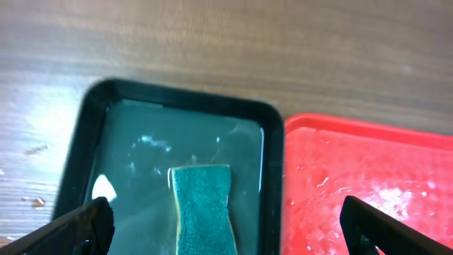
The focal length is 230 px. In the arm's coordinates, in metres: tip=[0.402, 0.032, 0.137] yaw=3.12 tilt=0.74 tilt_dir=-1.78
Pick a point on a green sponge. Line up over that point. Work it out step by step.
Green sponge: at (202, 205)
Going straight down, the gripper lands at: (203, 199)
Error right in the picture: about -0.001 m
Error up in the picture: about -0.005 m
Picture right, in the arm's axes = (cos(yaw), sin(yaw)) = (cos(3.12), sin(3.12)) = (-1.000, 0.022)
Picture up, in the arm's axes = (-sin(yaw), cos(yaw)) = (-0.022, -1.000)
Move = error right * picture right + error up * picture up = -0.001 * (-1.000, 0.022) + (-0.005) * (-0.022, -1.000) = (0.001, 0.005) m
Target = tip + move = (0.402, 0.032) + (0.001, 0.005) = (0.403, 0.037) m
Distance to move = sqrt(0.001^2 + 0.005^2) = 0.005 m
Lined up to begin with (within 0.02 m)? 0.005 < 0.02, so yes
